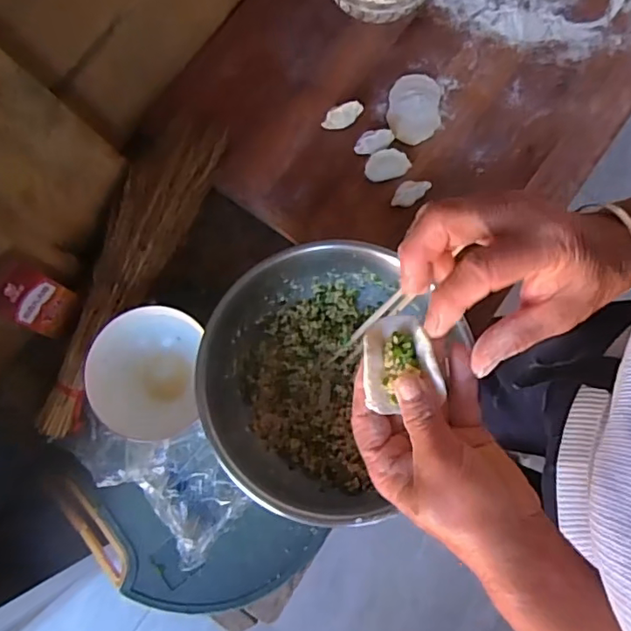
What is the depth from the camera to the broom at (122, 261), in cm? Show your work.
Edge pixels: (193, 124), (48, 438)
Actual span across the line of sight ~ 38.4 cm
Apparent span = sqrt((193 - 48)**2 + (438 - 124)**2) = 346 px
Focal length ~ 550 px
Depth = focal length * actual span / apparent span = 550 * 38.4 / 346 = 61.0 cm
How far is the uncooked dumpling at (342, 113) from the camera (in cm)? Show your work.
Edge pixels: (320, 124), (364, 108)
Actual span across the line of sight ~ 5.6 cm
Apparent span = sqrt((364 - 320)**2 + (124 - 108)**2) = 47 px
Depth = focal length * actual span / apparent span = 550 * 5.6 / 47 = 65.5 cm
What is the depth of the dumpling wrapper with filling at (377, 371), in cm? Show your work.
Edge pixels: (398, 315), (398, 415)
Actual span across the line of sight ~ 6.0 cm
Apparent span = 415 - 315 = 100 px
Depth = focal length * actual span / apparent span = 550 * 6.0 / 100 = 33.0 cm
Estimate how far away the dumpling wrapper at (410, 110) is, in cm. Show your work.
Edge pixels: (413, 73), (413, 146)
Actual span across the line of sight ~ 8.8 cm
Apparent span = 146 - 73 = 73 px
Depth = focal length * actual span / apparent span = 550 * 8.8 / 73 = 66.3 cm
